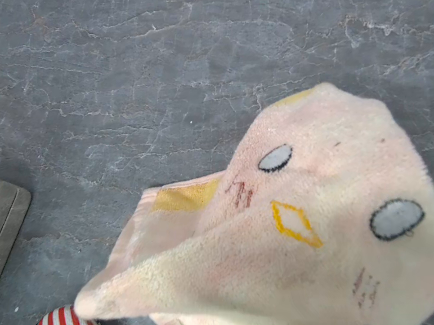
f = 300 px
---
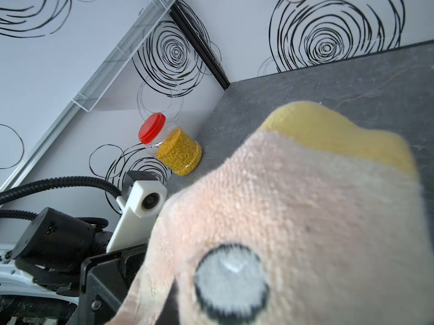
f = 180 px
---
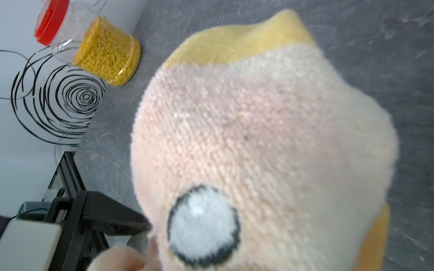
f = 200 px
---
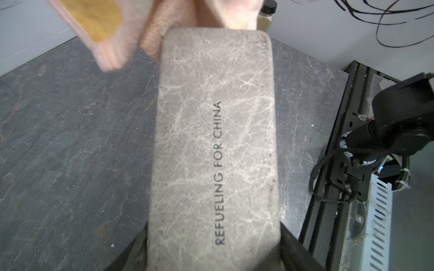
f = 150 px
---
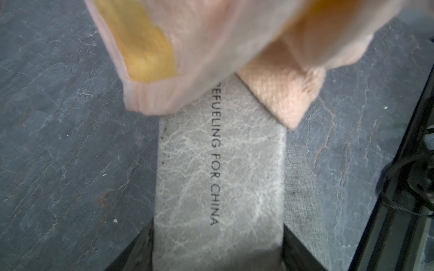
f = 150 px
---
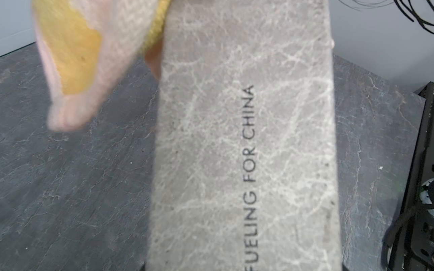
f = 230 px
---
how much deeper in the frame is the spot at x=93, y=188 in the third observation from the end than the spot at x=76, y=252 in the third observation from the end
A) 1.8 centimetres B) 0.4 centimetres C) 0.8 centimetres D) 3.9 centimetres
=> D
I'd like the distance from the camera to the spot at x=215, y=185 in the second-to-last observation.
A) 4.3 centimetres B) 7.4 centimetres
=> B
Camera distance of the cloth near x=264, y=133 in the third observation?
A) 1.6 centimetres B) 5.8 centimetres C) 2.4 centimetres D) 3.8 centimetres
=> B
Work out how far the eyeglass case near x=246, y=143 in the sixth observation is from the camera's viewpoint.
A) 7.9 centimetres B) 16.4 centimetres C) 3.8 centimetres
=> A
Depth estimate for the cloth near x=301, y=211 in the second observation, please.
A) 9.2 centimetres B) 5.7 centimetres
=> B
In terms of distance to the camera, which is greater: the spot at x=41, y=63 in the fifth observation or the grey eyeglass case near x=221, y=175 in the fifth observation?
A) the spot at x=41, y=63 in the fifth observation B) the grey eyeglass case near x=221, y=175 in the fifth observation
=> A
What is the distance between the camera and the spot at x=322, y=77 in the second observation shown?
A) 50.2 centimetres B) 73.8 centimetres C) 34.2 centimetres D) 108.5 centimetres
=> A
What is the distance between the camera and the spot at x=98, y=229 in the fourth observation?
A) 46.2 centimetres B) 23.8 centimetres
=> B
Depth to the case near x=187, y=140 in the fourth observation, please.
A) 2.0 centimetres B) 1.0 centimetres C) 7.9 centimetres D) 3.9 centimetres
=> C
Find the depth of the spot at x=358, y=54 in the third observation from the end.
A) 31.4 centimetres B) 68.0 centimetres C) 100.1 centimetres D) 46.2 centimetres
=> D
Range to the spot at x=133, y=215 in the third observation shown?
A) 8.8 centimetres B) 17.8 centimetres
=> B
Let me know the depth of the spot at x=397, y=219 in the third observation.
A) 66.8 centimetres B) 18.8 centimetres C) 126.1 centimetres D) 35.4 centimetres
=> B
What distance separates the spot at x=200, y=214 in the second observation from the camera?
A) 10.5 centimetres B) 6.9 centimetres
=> B
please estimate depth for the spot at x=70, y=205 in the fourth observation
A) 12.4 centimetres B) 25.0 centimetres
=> B
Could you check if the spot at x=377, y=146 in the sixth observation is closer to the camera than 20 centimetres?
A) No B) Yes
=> A
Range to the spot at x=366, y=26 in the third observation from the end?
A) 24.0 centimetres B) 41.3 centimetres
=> B
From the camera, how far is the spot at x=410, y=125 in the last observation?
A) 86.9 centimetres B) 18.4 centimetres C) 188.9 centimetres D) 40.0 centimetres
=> D
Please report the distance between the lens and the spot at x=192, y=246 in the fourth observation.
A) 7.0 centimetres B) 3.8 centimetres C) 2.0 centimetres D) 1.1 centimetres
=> A
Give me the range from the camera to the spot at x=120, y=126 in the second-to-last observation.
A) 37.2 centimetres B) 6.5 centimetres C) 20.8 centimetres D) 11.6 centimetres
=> C
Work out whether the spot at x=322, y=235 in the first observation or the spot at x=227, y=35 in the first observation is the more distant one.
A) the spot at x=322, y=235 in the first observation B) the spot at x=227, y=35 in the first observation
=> B
